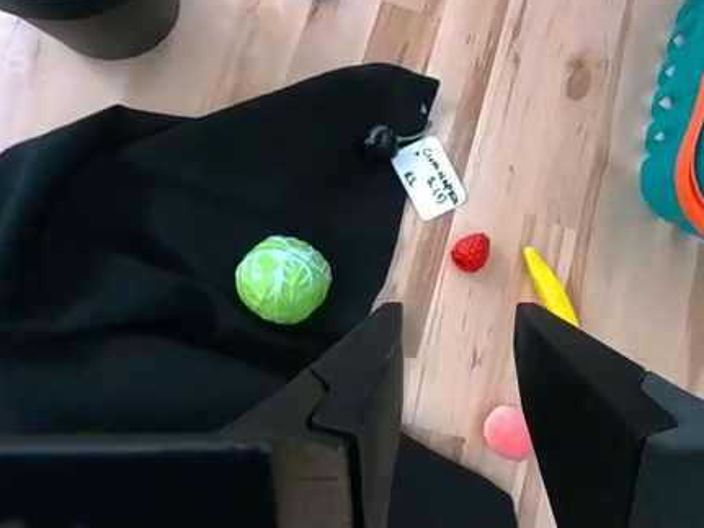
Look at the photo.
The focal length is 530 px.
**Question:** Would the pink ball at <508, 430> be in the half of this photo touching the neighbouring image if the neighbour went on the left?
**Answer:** no

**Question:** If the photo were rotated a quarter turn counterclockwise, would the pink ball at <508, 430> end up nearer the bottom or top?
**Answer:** top

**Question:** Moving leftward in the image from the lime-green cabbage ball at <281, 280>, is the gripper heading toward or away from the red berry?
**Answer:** away from

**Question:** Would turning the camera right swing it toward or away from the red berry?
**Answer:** toward

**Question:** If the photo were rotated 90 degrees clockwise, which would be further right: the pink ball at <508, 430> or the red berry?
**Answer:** the red berry

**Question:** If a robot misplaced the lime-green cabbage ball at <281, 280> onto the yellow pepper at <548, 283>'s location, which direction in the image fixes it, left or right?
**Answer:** left

